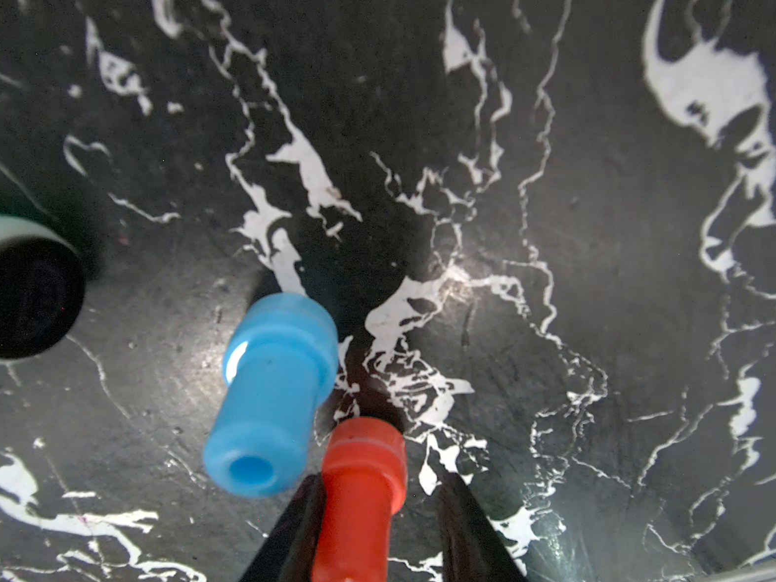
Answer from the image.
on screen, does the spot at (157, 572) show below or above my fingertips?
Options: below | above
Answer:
below
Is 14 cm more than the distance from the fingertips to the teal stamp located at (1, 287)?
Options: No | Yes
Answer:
Yes
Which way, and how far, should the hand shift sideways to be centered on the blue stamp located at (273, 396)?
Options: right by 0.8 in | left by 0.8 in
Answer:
left by 0.8 in
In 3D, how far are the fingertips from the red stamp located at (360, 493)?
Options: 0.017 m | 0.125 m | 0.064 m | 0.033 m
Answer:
0.017 m
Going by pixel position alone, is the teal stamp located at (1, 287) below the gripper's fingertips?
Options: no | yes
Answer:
no
